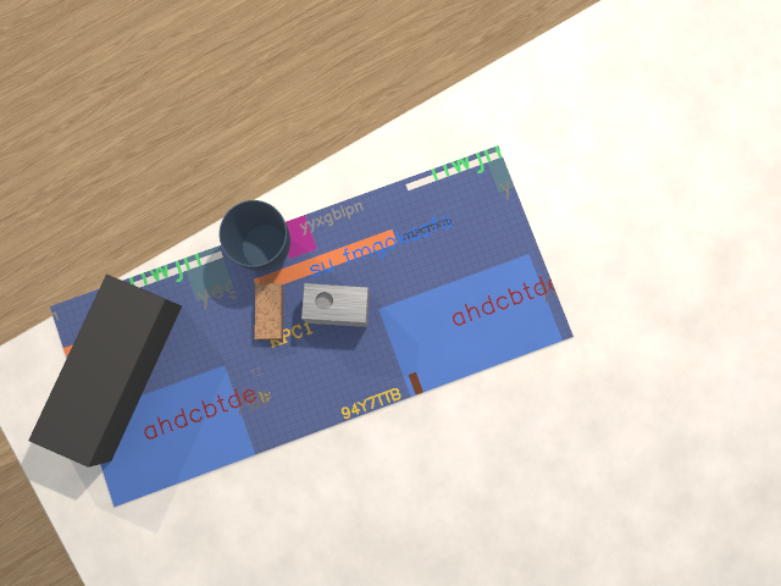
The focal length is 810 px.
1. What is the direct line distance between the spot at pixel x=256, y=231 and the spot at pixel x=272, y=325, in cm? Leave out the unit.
11
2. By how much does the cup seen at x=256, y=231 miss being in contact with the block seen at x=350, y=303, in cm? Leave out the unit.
4
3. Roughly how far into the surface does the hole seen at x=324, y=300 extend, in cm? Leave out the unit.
1
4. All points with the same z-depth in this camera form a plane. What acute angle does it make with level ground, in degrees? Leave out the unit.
7
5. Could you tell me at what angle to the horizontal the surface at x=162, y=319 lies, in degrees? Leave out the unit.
89
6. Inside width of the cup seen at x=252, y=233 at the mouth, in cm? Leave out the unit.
7
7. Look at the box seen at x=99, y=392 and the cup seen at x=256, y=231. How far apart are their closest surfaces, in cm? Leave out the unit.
8
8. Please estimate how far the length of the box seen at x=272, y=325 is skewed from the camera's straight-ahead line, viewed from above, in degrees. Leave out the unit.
1
